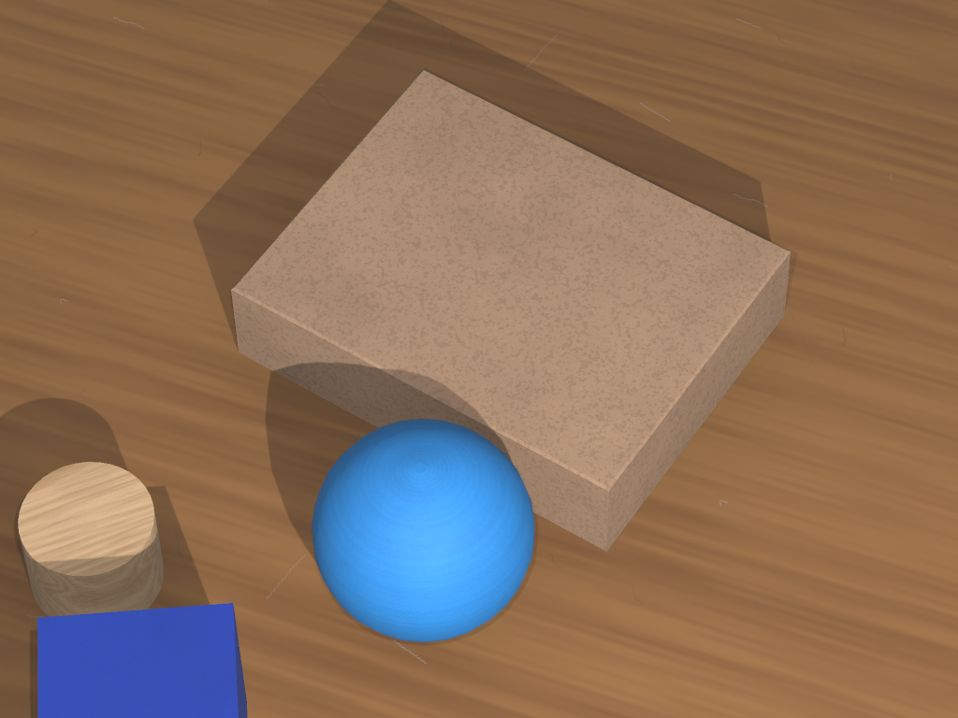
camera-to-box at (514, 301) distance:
106 centimetres
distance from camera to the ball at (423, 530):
98 centimetres
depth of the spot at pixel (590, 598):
104 centimetres
